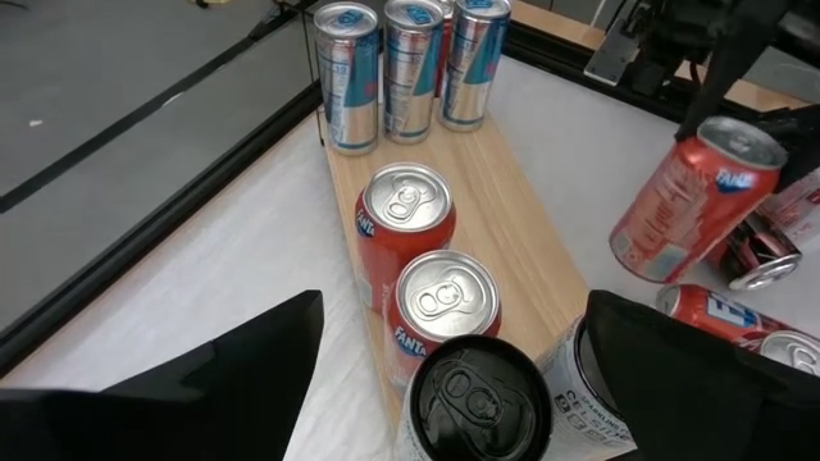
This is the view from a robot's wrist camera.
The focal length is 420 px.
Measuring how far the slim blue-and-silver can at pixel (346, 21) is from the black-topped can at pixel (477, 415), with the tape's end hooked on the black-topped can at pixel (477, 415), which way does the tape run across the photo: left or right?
Left.

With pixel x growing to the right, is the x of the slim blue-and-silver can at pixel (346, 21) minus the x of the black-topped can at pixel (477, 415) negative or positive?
Negative.

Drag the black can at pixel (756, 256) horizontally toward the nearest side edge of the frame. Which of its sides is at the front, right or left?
Right.

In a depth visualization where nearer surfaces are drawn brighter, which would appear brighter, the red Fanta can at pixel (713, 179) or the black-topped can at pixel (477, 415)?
The black-topped can.

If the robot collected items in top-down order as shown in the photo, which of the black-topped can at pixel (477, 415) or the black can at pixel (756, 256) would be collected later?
The black-topped can.

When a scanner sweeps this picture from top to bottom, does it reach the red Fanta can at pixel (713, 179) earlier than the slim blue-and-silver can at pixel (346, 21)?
No.

